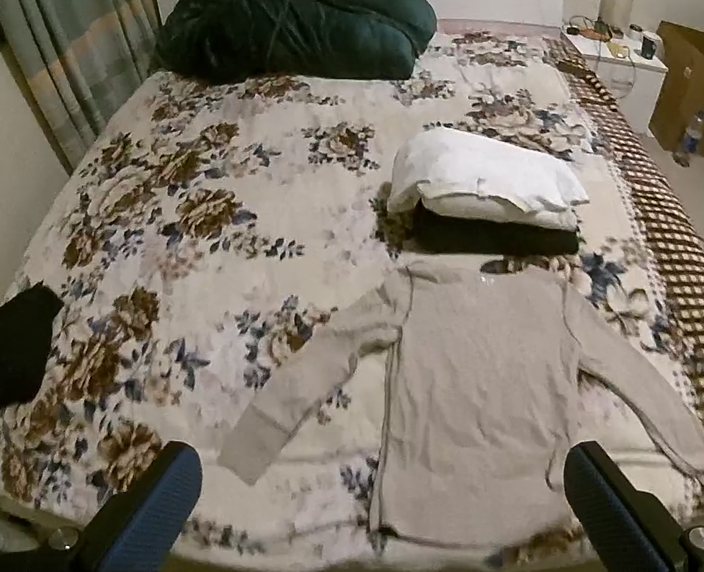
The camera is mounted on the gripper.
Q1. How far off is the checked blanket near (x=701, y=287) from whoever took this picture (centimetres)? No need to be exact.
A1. About 69 centimetres from the camera.

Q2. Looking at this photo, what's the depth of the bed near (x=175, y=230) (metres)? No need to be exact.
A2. Roughly 0.96 metres from the viewpoint.

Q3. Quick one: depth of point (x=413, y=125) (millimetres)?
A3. Point (x=413, y=125) sits about 1110 millimetres away.

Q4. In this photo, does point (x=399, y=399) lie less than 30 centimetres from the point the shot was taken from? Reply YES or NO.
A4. NO.

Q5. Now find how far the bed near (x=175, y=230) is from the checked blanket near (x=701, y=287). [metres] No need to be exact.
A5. That's roughly 1.15 metres.

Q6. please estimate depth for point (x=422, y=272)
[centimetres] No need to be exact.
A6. Around 80 centimetres.

